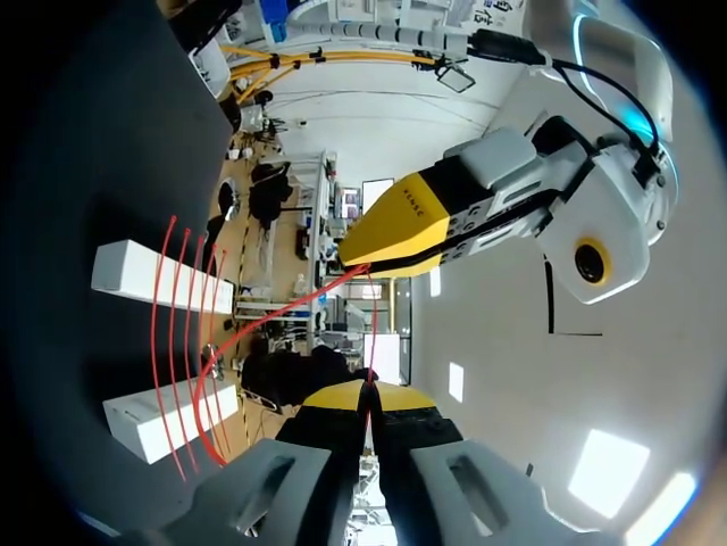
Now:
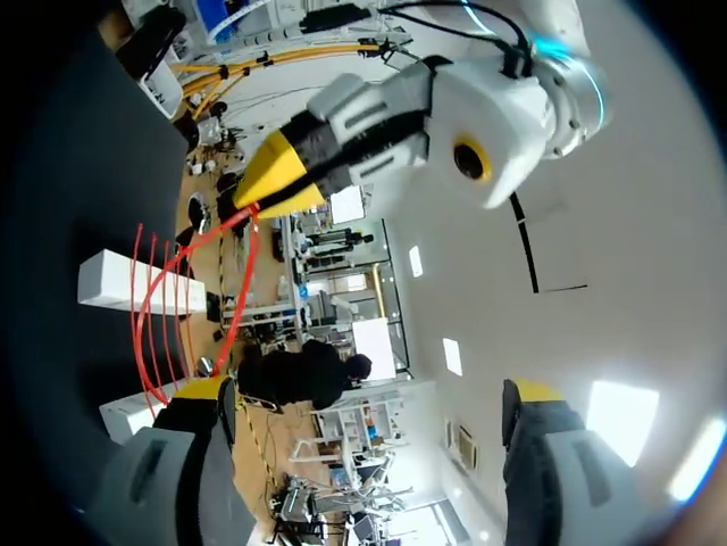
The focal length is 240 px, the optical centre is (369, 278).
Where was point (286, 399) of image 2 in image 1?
[288, 401]
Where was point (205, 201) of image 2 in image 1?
[236, 188]
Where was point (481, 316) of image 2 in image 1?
[491, 347]
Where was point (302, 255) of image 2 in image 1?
[326, 258]
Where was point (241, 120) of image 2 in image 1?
[284, 112]
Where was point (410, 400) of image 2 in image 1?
hidden
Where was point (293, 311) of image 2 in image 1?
[308, 313]
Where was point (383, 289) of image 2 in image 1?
[397, 302]
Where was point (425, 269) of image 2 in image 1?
[444, 290]
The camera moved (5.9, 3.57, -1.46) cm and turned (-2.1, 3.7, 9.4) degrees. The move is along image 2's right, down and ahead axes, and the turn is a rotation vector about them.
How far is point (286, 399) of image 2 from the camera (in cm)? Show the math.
In image 1: (288, 401)
Lens distortion: too large to triangulate
Estimated depth: about 143.3 cm
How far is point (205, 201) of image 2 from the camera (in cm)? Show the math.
In image 1: (236, 188)
Lens distortion: too large to triangulate
Estimated depth: about 171.7 cm
